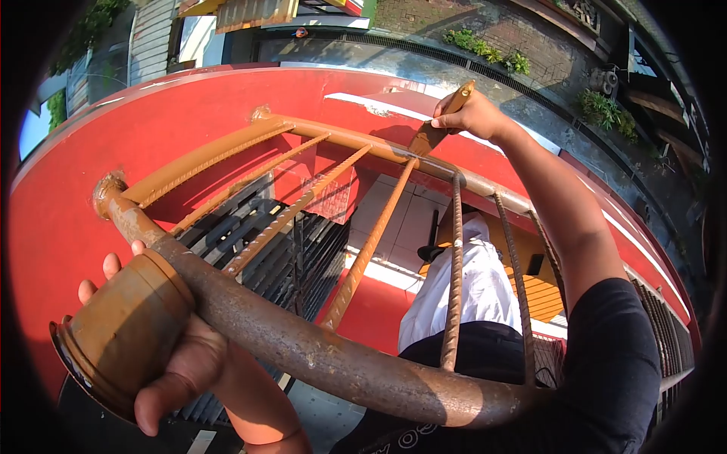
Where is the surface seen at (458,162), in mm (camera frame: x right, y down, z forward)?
(231, -172, 527)

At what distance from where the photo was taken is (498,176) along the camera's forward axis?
0.501m

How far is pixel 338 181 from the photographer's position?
670 mm

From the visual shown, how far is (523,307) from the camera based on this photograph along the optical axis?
0.691ft

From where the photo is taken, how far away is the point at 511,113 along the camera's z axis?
376.4 centimetres

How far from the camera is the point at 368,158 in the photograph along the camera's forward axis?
607 millimetres

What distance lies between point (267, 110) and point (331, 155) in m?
0.228

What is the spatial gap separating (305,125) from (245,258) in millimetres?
416

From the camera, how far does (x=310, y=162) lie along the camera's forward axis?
775mm

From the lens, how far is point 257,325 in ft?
0.452

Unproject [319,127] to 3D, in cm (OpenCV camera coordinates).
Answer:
(-10.5, -24.3, 49.9)

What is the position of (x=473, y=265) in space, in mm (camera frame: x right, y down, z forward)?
(286, 90, 566)

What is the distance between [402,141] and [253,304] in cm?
50.4

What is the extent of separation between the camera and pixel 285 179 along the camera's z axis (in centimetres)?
72.3

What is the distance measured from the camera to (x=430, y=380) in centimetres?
13.1
